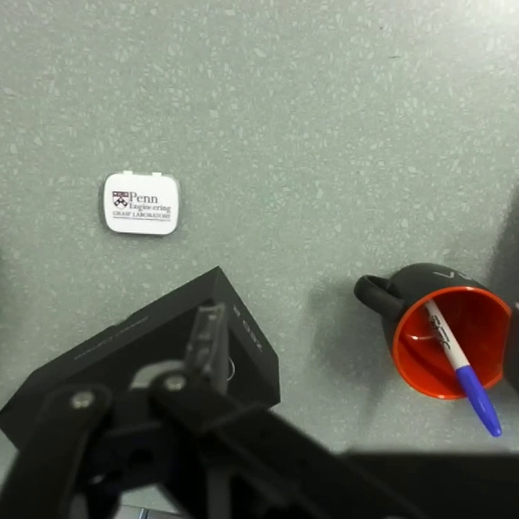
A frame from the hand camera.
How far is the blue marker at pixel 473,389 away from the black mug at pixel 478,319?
~65 millimetres
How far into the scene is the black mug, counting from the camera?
~423 millimetres
